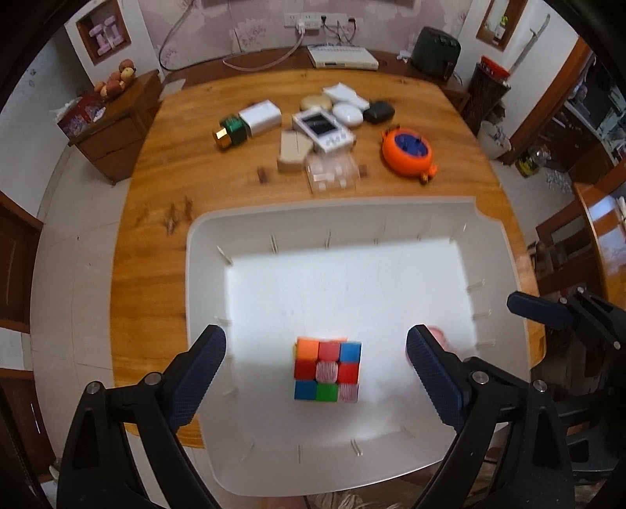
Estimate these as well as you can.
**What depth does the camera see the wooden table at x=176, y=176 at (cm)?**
30.0 centimetres

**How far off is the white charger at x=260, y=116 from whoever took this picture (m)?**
0.308 metres

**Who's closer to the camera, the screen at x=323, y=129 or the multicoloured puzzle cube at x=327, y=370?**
the multicoloured puzzle cube

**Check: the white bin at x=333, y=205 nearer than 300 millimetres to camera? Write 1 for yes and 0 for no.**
1

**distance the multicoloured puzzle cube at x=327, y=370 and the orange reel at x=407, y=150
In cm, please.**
28.9 centimetres

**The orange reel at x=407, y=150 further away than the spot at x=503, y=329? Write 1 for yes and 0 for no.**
1

